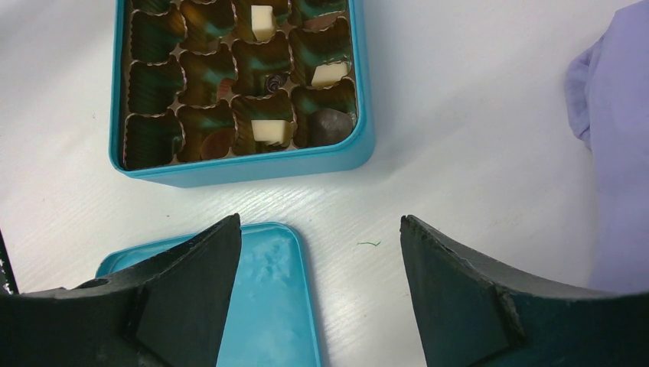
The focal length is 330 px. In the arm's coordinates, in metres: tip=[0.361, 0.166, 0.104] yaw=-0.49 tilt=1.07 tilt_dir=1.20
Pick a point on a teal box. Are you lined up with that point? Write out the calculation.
Teal box: pixel (307, 160)
Going straight down, the gripper lands at: (349, 228)
Error right in the picture ≈ -0.020 m
Error up in the picture ≈ 0.042 m
Picture right, in the arm's axes = (cos(yaw), sin(yaw)) = (cos(-0.49), sin(-0.49)) = (0.882, -0.471)
Picture up, in the arm's axes = (-sin(yaw), cos(yaw)) = (0.471, 0.882)
Move = error right * picture right + error up * picture up = -0.020 * (0.882, -0.471) + 0.042 * (0.471, 0.882) = (0.002, 0.046) m
Goal = tip + move = (0.361, 0.166) + (0.002, 0.046) = (0.363, 0.212) m
Length of the move = sqrt(0.002^2 + 0.046^2) = 0.046 m
Lined up (within 0.02 m)? 0.046 >= 0.02, so no
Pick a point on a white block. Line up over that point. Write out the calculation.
White block: pixel (264, 23)
Going straight down, the gripper lands at: (349, 228)
Error right in the picture ≈ -0.055 m
Error up in the picture ≈ 0.151 m
Picture right, in the arm's axes = (cos(yaw), sin(yaw)) = (cos(-0.49), sin(-0.49)) = (0.882, -0.471)
Picture up, in the arm's axes = (-sin(yaw), cos(yaw)) = (0.471, 0.882)
Move = error right * picture right + error up * picture up = -0.055 * (0.882, -0.471) + 0.151 * (0.471, 0.882) = (0.023, 0.159) m
Goal = tip + move = (0.361, 0.166) + (0.023, 0.159) = (0.384, 0.325) m
Length of the move = sqrt(0.023^2 + 0.159^2) = 0.161 m
Lined up already (within 0.02 m)? 0.161 >= 0.02, so no
